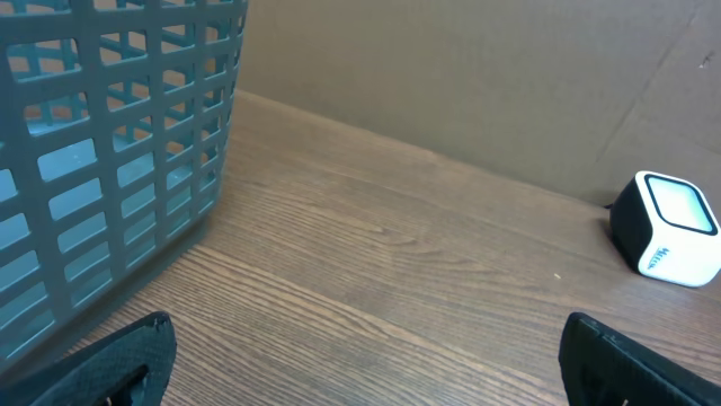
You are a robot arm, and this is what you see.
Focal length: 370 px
1. From where the camera stands, is the surface at [590, 73] or the surface at [227, 227] closer?
the surface at [227, 227]
2. Give me the direct distance from the surface at [590, 73] to the surface at [412, 95]. No need to be exact.
25 cm
3. Tell me if the surface at [693, 107] is nearer to the camera than 20 cm.
no
4. Range to the surface at [255, 146]? No need to be exact.
51 cm
5. Say how far the surface at [255, 146] is from the surface at [227, 227]. No need to be exact.
18 cm
6. How far away does the surface at [412, 95] sit from the point where this was shot? No need to be exact.
58 cm
7. So how far away from us is the surface at [32, 98] in this picture? No need to be exact.
14 cm
8. Range to the surface at [513, 129]? No need to be exact.
56 cm
